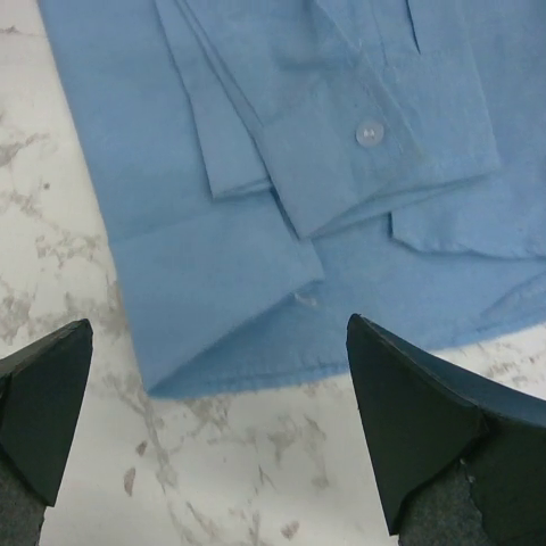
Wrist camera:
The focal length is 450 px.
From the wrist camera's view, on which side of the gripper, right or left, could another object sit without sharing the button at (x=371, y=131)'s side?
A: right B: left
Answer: B
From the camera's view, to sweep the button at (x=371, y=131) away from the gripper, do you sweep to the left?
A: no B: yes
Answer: A
